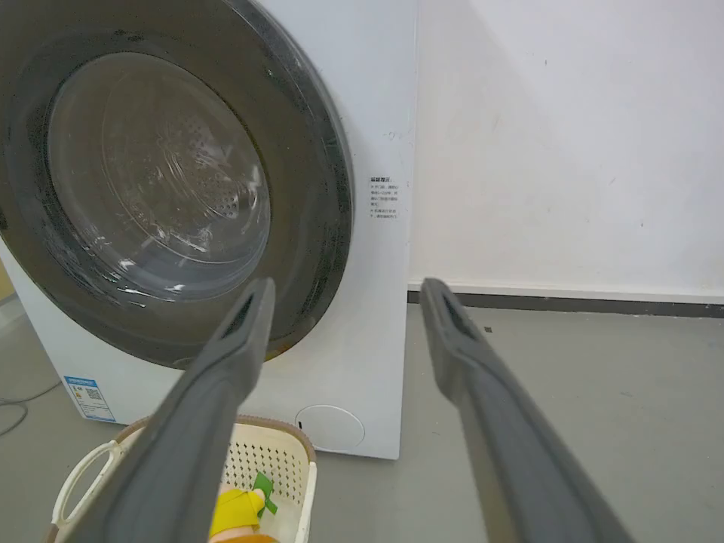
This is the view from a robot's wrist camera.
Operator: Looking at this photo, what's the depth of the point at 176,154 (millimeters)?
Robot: The depth is 457 mm.
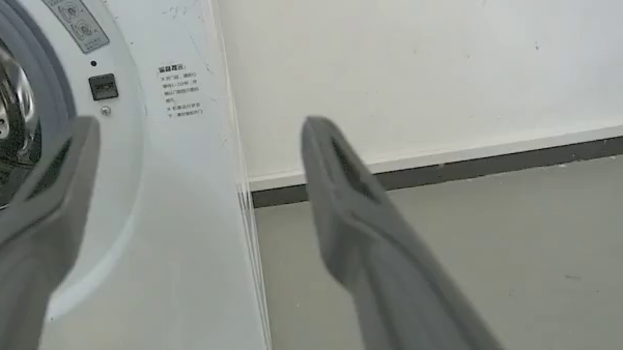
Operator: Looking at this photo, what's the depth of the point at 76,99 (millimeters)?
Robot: The depth is 407 mm.
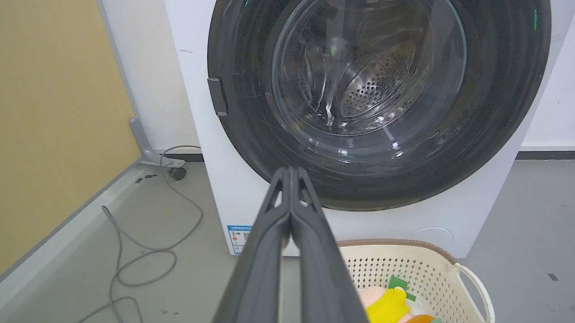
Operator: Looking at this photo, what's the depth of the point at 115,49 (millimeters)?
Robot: The depth is 940 mm.
